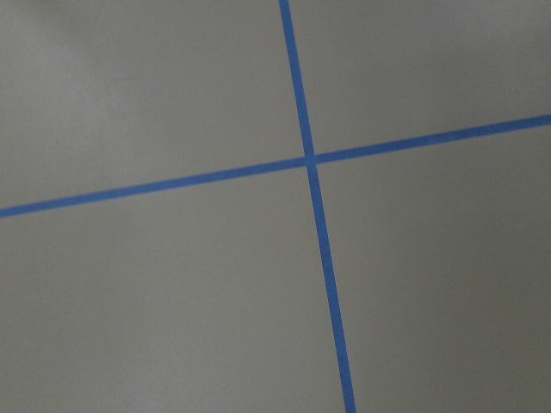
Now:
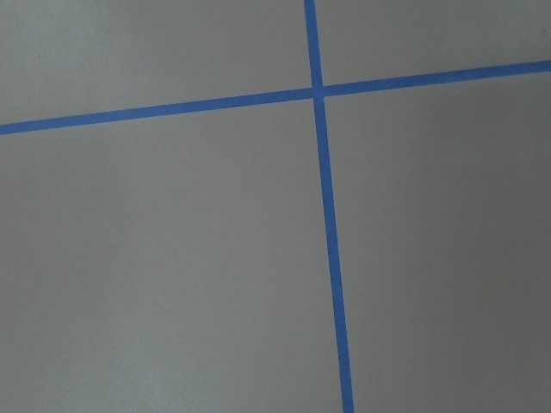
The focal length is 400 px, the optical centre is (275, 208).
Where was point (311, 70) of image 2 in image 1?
[303, 141]
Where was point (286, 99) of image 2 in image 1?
[282, 168]
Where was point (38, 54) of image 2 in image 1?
[56, 140]
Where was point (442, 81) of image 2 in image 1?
[426, 144]
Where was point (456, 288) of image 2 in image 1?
[456, 339]
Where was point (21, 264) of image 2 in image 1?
[44, 334]
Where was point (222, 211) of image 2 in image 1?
[228, 275]
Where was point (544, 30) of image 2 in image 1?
[517, 91]
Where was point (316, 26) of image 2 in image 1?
[305, 100]
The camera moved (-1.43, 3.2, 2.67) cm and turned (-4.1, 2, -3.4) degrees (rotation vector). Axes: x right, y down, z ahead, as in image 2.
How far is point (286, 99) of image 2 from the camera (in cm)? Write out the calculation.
Match in image 1: (282, 168)
Lens distortion: small
Corrected for the turn = (282, 168) rotated by (4.1, -2, 3.4) degrees = (271, 139)
Disparity in y = 139 - 99 = 40 px
Pixels from centre = 139 - 208 = -69 px
Depth = (focal length * move down - pixels from centre * move ahead) / disparity = (400 * 3.2 - (-69) * 2.67) / 40 = (1280 - (-184.23)) / 40 = 1464.23 / 40 = 36.6 cm
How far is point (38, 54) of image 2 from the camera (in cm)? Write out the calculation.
Match in image 1: (56, 140)
Lens distortion: small
Corrected for the turn = (56, 140) rotated by (4.1, -2, 3.4) degrees = (39, 95)
Disparity in y = 95 - 54 = 41 px
Pixels from centre = 95 - 208 = -113 px
Depth = (focal length * move down - pixels from centre * move ahead) / disparity = (400 * 3.2 - (-113) * 2.67) / 41 = (1280 - (-301.71)) / 41 = 1581.71 / 41 = 38.6 cm
